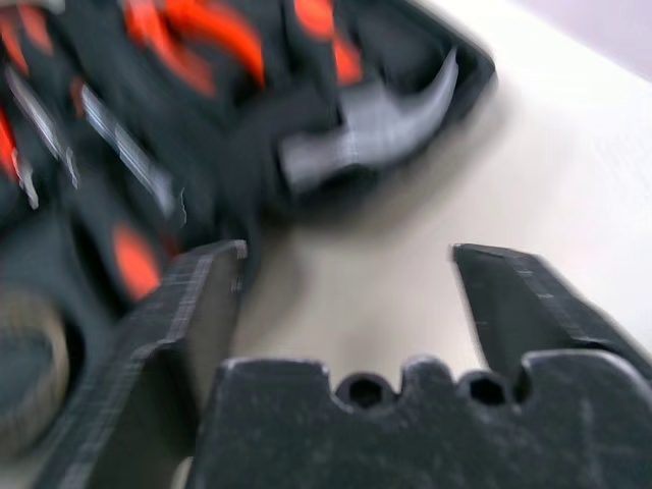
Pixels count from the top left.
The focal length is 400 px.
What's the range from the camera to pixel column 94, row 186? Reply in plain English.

Estimated at 18.3 cm.

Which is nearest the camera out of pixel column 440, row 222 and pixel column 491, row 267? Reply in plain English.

Pixel column 491, row 267 is nearer.

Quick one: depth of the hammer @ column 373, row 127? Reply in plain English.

19.9 cm or so.

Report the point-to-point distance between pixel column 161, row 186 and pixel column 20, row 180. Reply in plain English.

Roughly 7.0 cm in a straight line.

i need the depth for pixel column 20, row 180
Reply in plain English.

It's 18.9 cm away.

